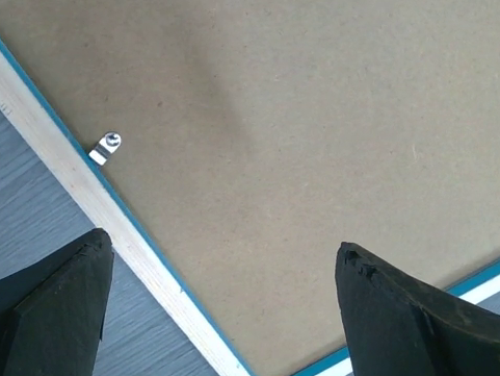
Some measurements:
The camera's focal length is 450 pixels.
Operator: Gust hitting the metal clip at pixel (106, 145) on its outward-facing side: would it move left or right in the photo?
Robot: right
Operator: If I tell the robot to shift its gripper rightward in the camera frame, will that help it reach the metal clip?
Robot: no
